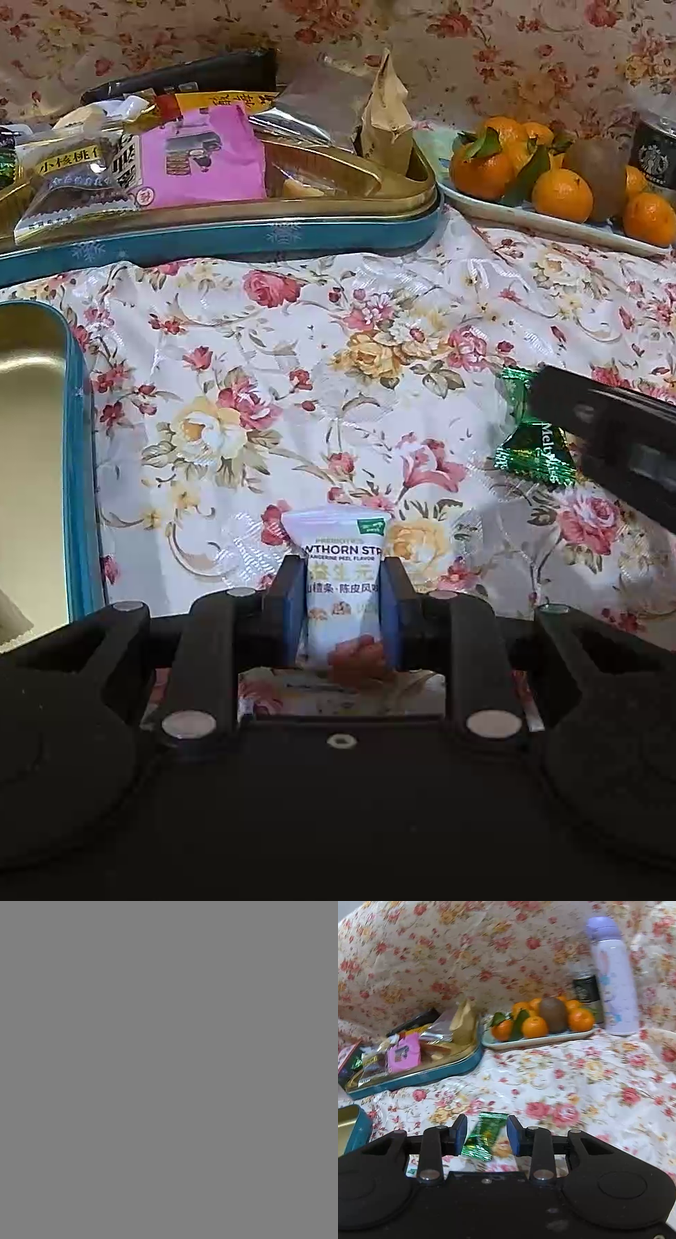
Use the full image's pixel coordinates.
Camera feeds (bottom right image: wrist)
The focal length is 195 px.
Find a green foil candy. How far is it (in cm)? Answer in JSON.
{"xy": [486, 1135], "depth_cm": 17.6}
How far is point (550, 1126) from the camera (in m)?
0.178
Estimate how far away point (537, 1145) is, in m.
0.077
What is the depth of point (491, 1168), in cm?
16.2
